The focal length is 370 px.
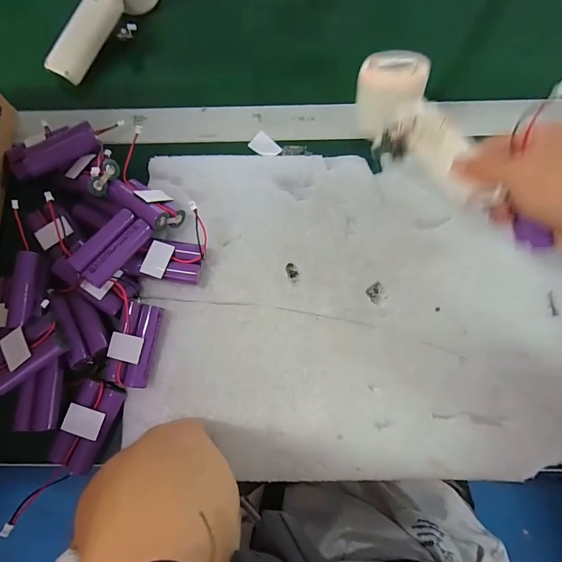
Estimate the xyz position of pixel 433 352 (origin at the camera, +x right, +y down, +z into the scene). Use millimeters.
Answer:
(124, 59, 320)

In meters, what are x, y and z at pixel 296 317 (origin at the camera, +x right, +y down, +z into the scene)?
(0.012, 0.031, 0.322)

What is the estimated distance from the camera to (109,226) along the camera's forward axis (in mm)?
299

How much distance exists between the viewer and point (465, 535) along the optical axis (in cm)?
42.8

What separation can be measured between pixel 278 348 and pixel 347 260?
100 mm

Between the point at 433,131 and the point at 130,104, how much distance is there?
355mm

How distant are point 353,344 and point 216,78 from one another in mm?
406

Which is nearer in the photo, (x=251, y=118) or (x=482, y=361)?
(x=482, y=361)

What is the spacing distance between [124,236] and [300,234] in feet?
0.500

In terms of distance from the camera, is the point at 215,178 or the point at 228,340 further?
the point at 215,178

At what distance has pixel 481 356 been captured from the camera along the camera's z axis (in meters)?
0.321

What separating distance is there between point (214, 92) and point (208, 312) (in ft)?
1.147

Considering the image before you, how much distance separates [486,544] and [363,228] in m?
0.378

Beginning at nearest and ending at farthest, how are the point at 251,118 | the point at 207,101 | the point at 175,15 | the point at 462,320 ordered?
the point at 462,320
the point at 251,118
the point at 175,15
the point at 207,101

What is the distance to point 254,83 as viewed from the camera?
0.516m

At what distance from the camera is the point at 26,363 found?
274 mm

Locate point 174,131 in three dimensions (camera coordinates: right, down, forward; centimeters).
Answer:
(-10.9, -15.2, 36.9)

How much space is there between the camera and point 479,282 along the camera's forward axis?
335 mm

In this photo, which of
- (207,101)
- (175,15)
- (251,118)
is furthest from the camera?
(207,101)

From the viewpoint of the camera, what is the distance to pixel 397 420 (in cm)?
30.2

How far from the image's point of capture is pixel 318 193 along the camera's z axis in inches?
13.81

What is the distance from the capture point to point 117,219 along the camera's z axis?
303 mm
